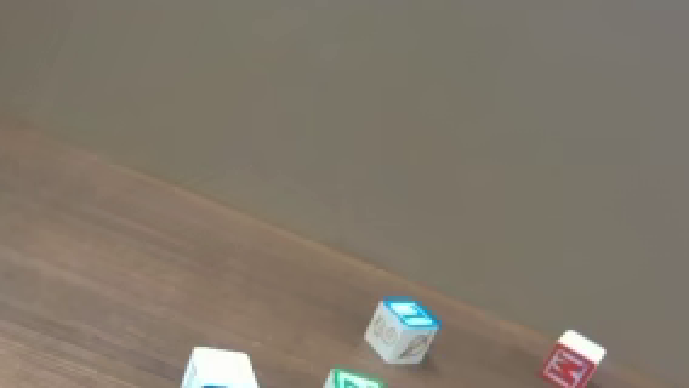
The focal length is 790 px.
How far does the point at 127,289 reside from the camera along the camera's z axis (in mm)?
469

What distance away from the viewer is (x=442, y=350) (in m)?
0.549

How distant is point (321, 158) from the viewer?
623 millimetres

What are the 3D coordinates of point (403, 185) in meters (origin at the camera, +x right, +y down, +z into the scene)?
(0.044, -0.005, 0.620)

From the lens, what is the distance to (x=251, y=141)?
626 millimetres

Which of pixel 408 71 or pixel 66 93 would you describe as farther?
pixel 66 93

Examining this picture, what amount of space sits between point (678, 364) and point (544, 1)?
29.9cm

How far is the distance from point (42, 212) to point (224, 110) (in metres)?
0.169

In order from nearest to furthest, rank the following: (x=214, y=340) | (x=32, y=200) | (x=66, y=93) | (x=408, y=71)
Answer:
(x=214, y=340), (x=32, y=200), (x=408, y=71), (x=66, y=93)

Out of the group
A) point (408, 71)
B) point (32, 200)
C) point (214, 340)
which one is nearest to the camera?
point (214, 340)

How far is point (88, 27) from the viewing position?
24.23 inches

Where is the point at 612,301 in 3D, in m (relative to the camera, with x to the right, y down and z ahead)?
(0.205, 0.084, 0.626)

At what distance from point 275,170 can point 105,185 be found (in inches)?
5.24

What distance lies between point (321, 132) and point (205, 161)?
9.8 cm

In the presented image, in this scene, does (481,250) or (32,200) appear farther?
(481,250)

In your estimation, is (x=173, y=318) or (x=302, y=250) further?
(x=302, y=250)

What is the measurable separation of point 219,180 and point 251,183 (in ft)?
0.086

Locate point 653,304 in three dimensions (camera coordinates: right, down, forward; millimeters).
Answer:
(234, 86, 623)

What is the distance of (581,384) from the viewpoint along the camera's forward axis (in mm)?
556

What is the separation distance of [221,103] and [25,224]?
0.189m

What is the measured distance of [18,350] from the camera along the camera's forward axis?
37.6 cm

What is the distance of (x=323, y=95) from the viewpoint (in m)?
0.608

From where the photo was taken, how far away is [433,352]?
54.1 centimetres
